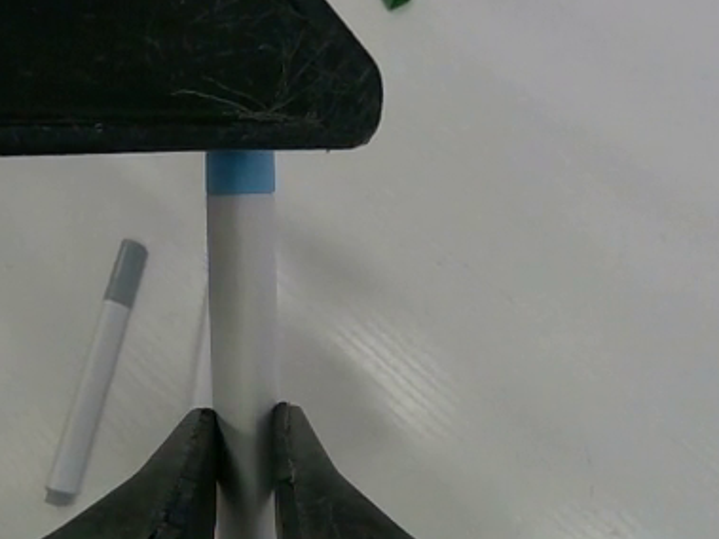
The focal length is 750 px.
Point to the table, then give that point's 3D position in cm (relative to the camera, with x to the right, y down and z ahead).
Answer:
(611, 344), at (10.2, 3.1, 31.8)

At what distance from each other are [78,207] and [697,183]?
277 mm

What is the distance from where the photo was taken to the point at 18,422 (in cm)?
31.9

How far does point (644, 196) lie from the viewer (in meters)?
0.337

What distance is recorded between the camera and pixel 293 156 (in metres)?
0.352

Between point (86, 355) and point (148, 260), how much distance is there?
5.2cm

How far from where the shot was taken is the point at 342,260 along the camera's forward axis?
335 millimetres

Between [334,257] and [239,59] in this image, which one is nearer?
[239,59]

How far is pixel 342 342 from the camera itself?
323mm

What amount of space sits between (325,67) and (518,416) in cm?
22.7

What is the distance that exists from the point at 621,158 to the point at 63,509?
0.286 metres

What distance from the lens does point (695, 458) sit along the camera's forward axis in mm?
302

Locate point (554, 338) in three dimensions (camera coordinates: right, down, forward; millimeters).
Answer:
(80, 29, 319)

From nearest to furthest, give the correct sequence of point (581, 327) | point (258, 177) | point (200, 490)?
point (200, 490) < point (258, 177) < point (581, 327)

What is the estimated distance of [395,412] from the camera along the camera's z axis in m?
0.313

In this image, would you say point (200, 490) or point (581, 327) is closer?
point (200, 490)

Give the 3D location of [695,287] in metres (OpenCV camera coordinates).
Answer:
(0.137, 0.008, 0.324)

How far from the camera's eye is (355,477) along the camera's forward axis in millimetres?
305
